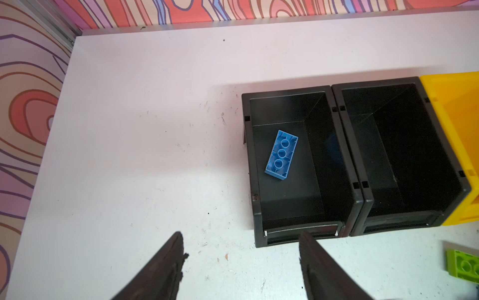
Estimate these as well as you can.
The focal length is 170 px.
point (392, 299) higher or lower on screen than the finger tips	lower
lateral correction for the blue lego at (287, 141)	right
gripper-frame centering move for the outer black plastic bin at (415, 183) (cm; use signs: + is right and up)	[+24.5, -6.0]
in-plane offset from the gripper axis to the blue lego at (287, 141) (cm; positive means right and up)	[+7.4, -2.1]
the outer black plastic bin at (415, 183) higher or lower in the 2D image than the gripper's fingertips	higher
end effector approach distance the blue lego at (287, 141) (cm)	17.4
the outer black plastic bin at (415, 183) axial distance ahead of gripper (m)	0.124
